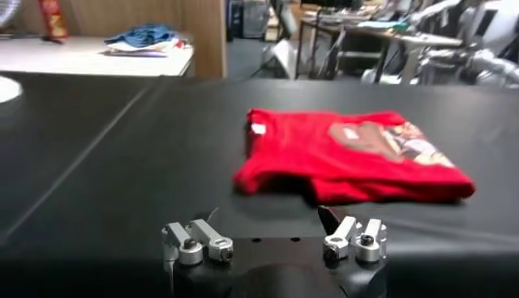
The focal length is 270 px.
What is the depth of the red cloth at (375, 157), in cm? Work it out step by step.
Physical span: about 26.3 cm
Edges: (251, 155), (448, 159)
Span in pixels = sqrt((448 - 251)^2 + (159 - 155)^2) = 197 px
Distance from the camera = focal length * physical span / span in pixels = 270 * 26.3 / 197 = 36.0 cm
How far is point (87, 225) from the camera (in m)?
0.267
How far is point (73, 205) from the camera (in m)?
0.290
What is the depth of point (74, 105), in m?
0.522
